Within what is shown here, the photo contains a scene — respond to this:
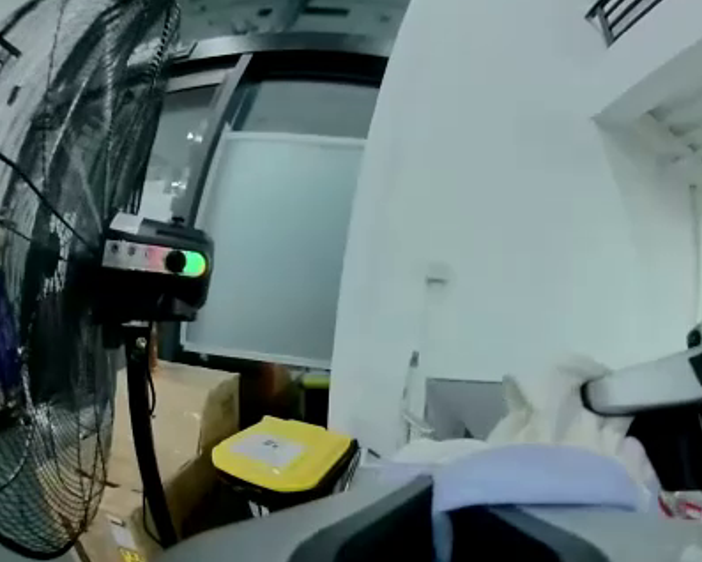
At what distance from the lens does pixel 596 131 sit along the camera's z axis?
3.475ft

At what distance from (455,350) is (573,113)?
1.466 m

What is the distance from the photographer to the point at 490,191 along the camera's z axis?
1057 millimetres

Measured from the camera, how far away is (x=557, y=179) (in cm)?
103.6

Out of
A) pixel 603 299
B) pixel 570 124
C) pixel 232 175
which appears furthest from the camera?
pixel 232 175

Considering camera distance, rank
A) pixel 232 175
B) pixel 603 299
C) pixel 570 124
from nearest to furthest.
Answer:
pixel 603 299 < pixel 570 124 < pixel 232 175

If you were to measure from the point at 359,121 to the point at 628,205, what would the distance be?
160.7 cm

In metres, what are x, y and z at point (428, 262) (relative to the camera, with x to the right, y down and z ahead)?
(0.301, -0.081, 1.042)

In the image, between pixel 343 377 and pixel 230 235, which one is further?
pixel 230 235

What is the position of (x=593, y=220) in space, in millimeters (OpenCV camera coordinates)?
(1144, -382, 992)

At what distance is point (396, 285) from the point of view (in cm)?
104.3

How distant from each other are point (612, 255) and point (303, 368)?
177.7 centimetres

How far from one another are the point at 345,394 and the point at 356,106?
5.316 feet

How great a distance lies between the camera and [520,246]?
1.010m

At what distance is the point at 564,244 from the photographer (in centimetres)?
98.9

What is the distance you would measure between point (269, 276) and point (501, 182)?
1.193 metres

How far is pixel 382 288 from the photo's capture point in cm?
104.6

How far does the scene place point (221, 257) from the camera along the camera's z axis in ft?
4.845

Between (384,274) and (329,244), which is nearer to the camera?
(384,274)

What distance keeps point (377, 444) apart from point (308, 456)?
338 mm

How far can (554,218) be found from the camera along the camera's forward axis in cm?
101.2

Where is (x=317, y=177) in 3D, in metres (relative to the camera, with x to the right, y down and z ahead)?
(-0.191, -0.552, 1.490)

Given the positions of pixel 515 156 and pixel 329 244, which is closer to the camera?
pixel 515 156
